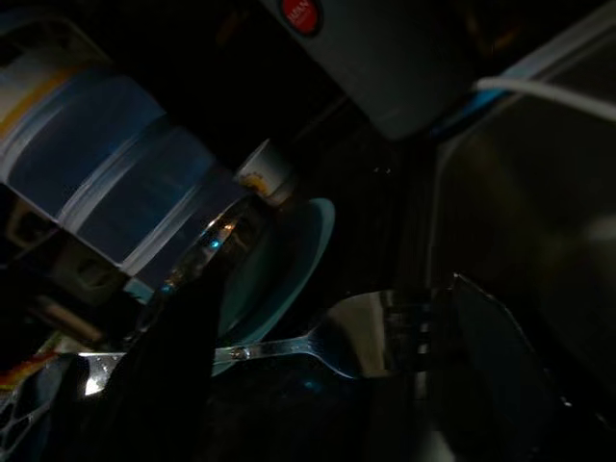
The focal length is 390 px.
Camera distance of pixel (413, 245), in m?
Somewhere near 0.290 meters.
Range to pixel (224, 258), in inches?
Somewhere near 12.7 inches.
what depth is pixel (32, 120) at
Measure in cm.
It's 45.5 centimeters away.
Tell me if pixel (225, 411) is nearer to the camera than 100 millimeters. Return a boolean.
False
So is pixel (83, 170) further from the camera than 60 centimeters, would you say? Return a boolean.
False
